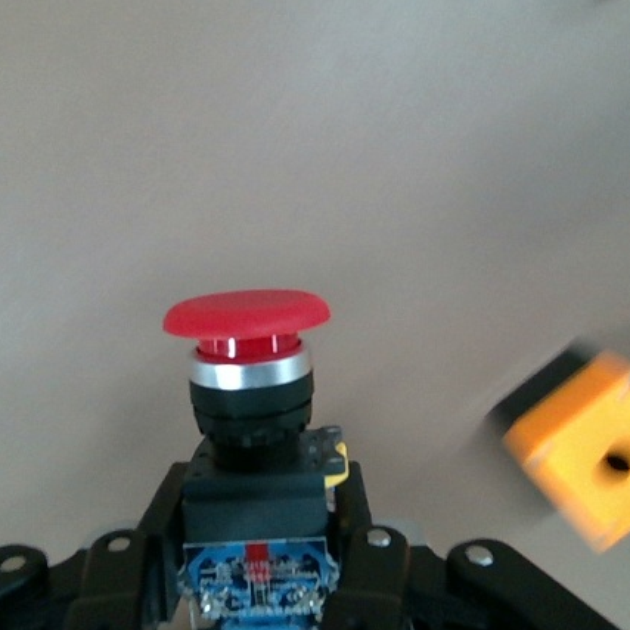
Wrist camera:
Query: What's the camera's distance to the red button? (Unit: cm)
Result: 13.2
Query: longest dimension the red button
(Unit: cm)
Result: 3.8
